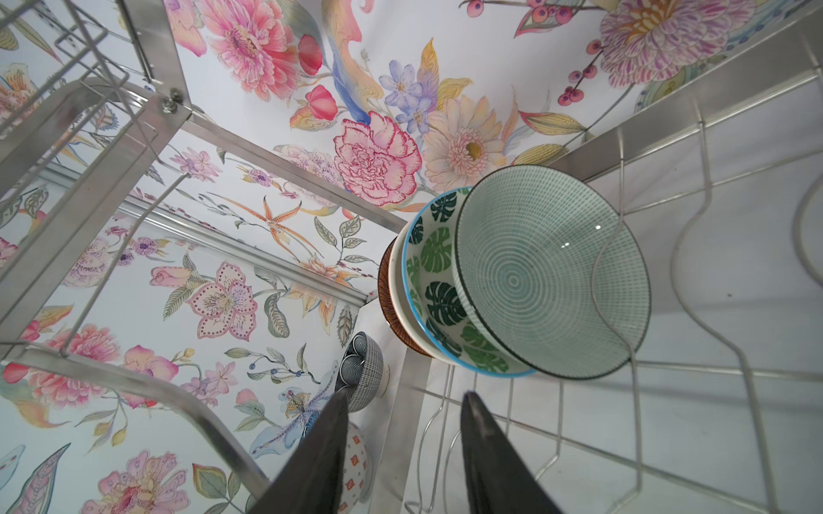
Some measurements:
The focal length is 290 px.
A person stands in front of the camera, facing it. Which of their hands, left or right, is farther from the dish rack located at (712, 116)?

right

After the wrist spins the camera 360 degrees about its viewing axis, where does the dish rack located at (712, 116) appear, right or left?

right

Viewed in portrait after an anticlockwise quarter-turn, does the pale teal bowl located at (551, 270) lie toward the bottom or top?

top

